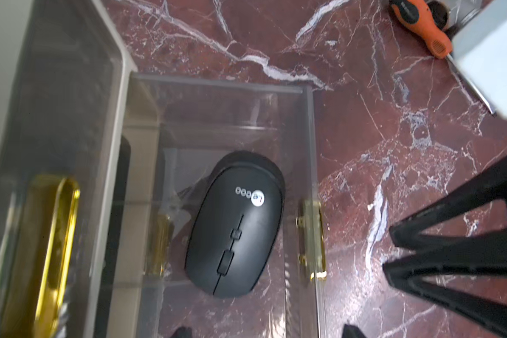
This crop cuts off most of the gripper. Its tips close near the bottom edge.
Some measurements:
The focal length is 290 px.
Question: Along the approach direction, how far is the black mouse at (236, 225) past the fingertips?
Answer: ~9.4 centimetres.

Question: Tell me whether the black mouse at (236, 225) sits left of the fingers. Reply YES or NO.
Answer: YES.

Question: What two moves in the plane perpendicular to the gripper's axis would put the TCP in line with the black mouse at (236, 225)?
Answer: 1.9 centimetres to the left, then 2.6 centimetres down.

